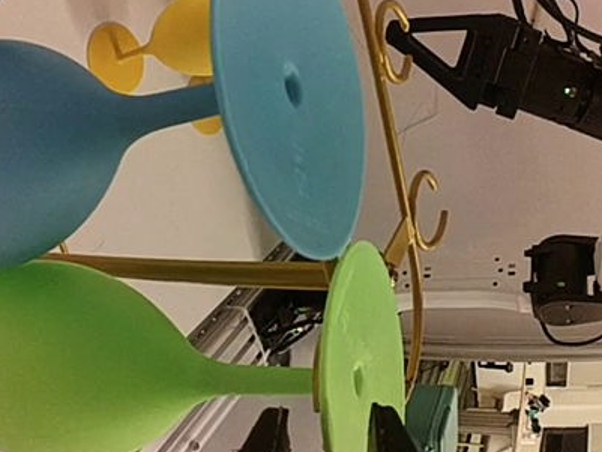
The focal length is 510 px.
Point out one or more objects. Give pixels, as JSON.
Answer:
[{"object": "stem", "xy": [249, 382]}]

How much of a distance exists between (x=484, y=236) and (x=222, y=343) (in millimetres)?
442

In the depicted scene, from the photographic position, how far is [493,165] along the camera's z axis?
0.720m

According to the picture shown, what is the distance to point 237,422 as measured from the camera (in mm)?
622

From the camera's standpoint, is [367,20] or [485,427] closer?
[367,20]

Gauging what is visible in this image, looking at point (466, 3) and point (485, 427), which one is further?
point (485, 427)

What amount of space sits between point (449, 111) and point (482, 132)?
5.8 cm

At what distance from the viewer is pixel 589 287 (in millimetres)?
495

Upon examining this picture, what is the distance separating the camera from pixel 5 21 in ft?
1.175

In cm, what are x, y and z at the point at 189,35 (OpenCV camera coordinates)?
(-8.8, -14.6, 37.2)

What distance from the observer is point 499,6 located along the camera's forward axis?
602mm

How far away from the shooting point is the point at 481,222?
2.543 ft

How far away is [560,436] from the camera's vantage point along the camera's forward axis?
4.962 meters

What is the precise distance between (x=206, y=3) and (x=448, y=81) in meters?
0.192

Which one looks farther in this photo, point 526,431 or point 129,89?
point 526,431

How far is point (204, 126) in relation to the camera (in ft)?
1.946

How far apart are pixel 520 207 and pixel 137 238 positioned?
552mm

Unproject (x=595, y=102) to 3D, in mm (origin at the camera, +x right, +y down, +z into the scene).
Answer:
(213, -85, 320)
